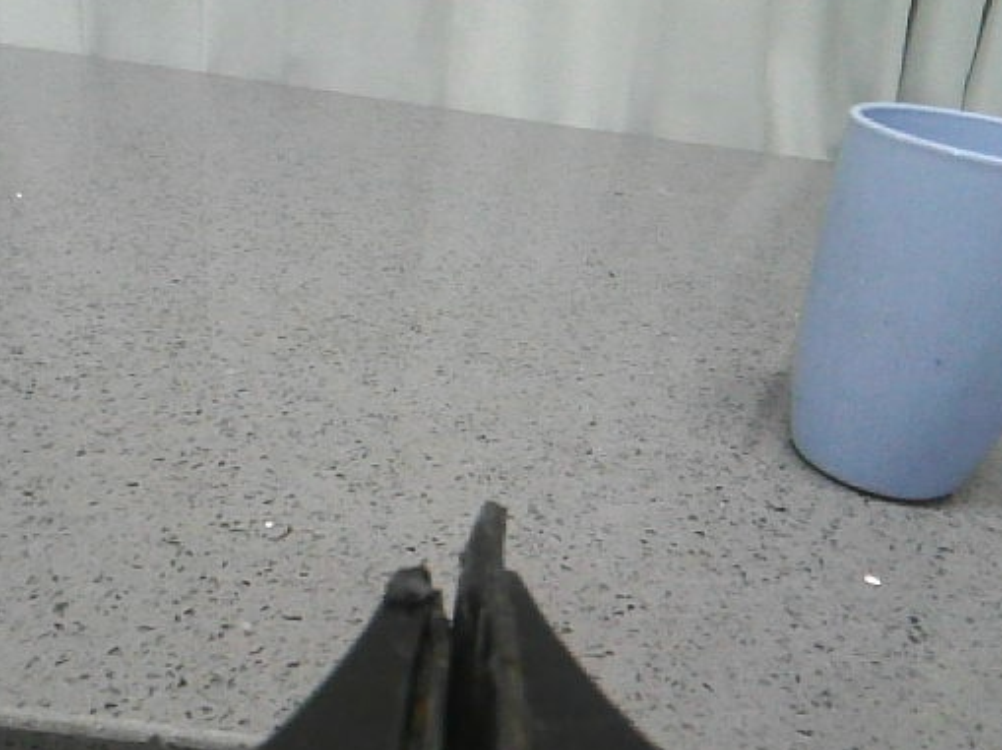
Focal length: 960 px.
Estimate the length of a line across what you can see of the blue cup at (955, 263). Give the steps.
Actual size ≈ 12.2 cm
Edges: (900, 499), (990, 116)
Apparent size = √((990 − 900)² + (499 − 116)²) = 393 px
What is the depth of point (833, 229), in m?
0.281
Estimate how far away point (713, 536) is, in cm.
27.0
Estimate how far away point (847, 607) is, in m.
0.249
